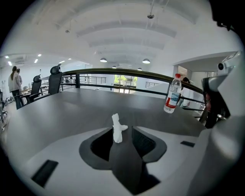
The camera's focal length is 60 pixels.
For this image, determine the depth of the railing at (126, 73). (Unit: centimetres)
About 65 cm
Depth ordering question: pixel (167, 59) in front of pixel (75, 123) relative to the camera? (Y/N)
N
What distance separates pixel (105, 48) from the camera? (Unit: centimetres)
About 377 cm
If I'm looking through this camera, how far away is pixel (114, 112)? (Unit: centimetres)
About 27 cm
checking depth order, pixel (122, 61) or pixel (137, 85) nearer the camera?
Pixel (122, 61)
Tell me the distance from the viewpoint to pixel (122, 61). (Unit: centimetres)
About 513 cm
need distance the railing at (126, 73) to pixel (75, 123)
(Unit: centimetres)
About 65 cm
